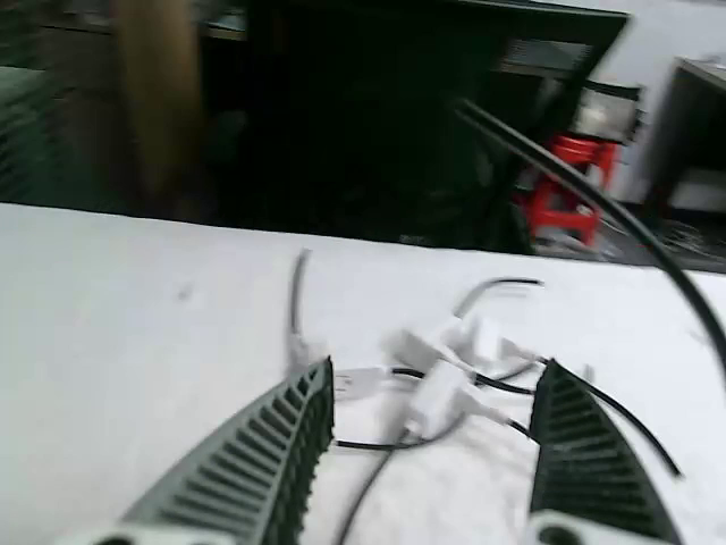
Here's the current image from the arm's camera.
distance from camera to the sockets at (437, 396): 32.4 centimetres
estimated depth of the spot at (690, 335): 41.6 centimetres
farther one between the spot at (295, 489) and the spot at (370, 273): the spot at (370, 273)
